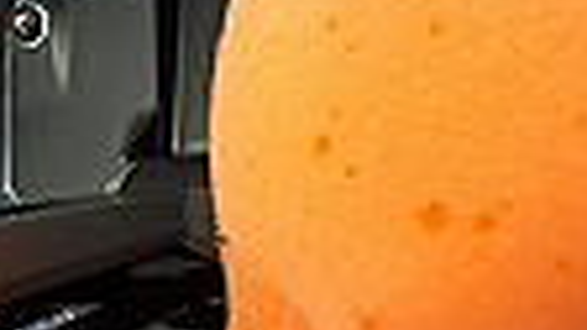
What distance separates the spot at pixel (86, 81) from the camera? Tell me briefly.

Around 0.544 meters.

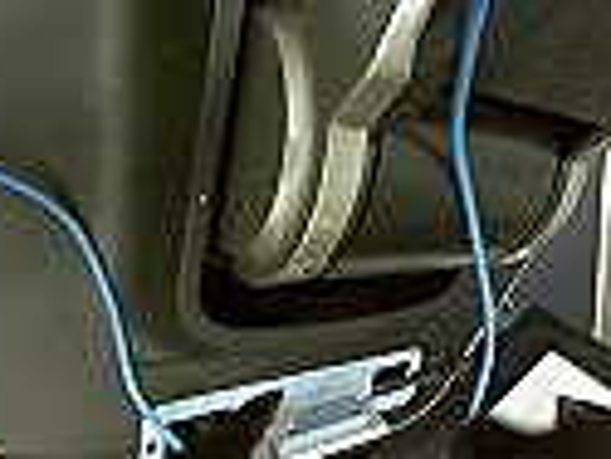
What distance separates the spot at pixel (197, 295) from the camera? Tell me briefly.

Around 0.213 meters.

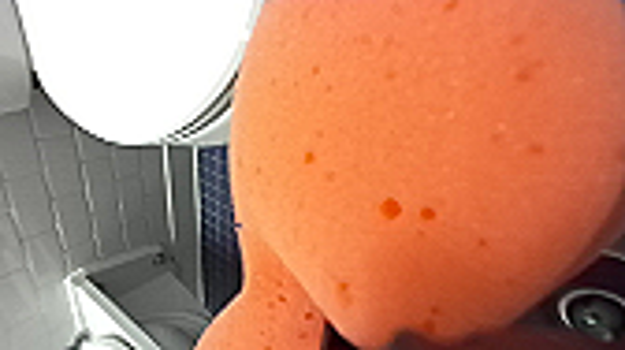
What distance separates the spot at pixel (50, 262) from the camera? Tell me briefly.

Around 0.853 meters.

